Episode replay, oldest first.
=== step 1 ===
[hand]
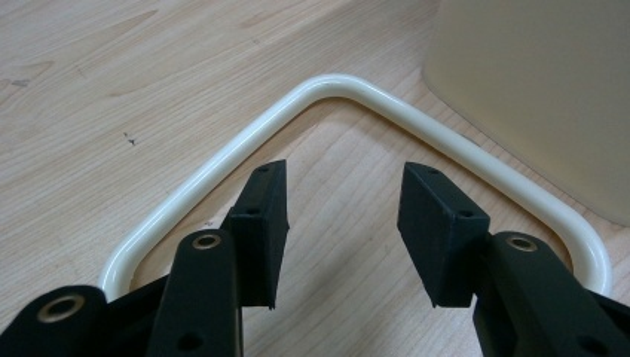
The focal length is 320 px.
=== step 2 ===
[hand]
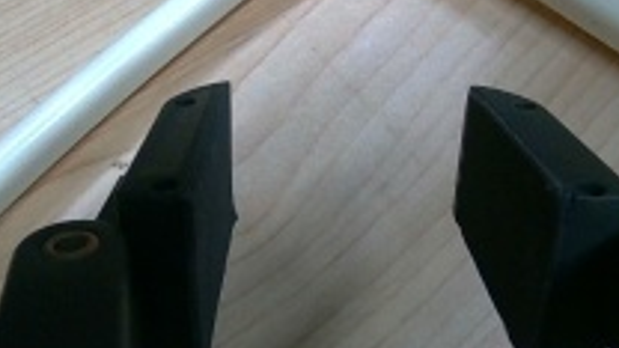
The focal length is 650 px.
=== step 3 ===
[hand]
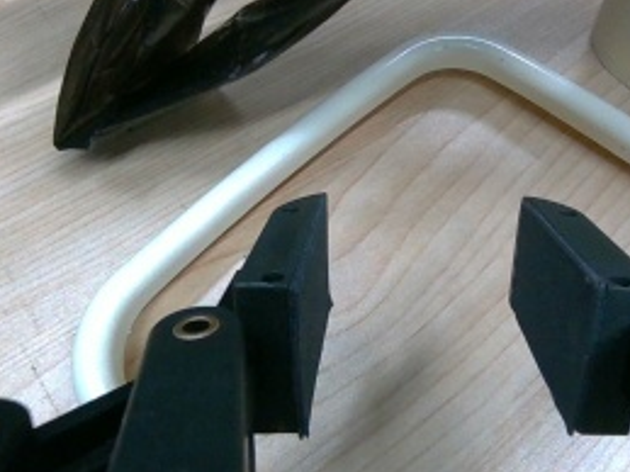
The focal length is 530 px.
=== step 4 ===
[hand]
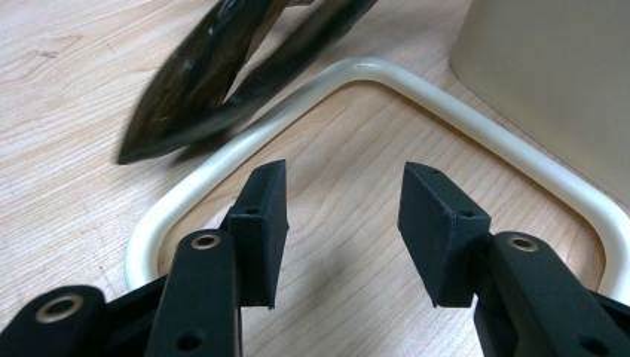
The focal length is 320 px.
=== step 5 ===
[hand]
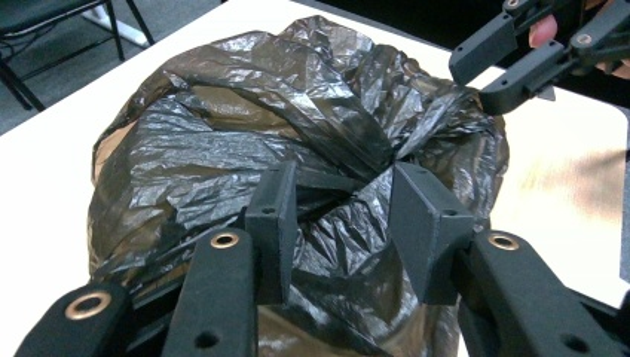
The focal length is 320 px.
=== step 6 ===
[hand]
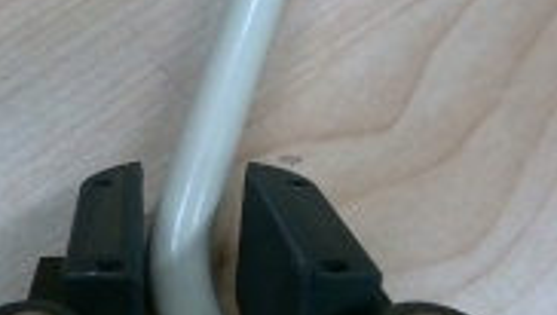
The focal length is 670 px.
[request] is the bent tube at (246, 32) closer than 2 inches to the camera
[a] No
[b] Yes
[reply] a
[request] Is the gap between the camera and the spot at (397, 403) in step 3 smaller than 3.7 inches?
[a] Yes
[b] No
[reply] b
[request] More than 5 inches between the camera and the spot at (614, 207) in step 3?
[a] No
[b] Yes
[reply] b
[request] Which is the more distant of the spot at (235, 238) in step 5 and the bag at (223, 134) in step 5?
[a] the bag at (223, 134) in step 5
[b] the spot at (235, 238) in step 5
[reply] a
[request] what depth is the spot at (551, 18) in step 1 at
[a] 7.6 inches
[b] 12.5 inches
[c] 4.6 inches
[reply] c
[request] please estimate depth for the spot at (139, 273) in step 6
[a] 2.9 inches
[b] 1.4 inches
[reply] a
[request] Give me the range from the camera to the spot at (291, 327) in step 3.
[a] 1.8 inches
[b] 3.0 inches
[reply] b
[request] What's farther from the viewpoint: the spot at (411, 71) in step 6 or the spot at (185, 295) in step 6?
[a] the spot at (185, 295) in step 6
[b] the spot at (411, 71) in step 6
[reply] b
